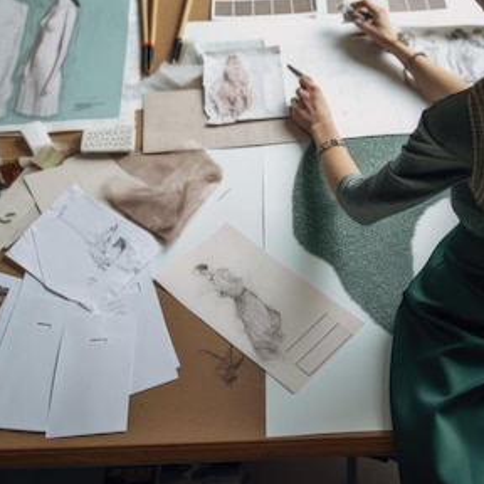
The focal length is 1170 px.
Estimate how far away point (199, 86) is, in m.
1.707
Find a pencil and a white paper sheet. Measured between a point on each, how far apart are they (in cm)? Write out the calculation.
Pencil: at (153, 0), depth ≈ 181.4 cm
White paper sheet: at (84, 249), depth ≈ 150.0 cm
Difference across the image ≈ 36.1 cm
Depth difference = 181.4 − 150.0 = 31.4 cm
Distance = √(difference across the image² + depth difference²) = √(36.1² + 31.4²) = 47.8 cm
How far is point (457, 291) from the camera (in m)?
1.416
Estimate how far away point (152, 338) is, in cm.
141.2
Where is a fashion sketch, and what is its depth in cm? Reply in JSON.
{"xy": [257, 306], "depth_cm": 144.7}
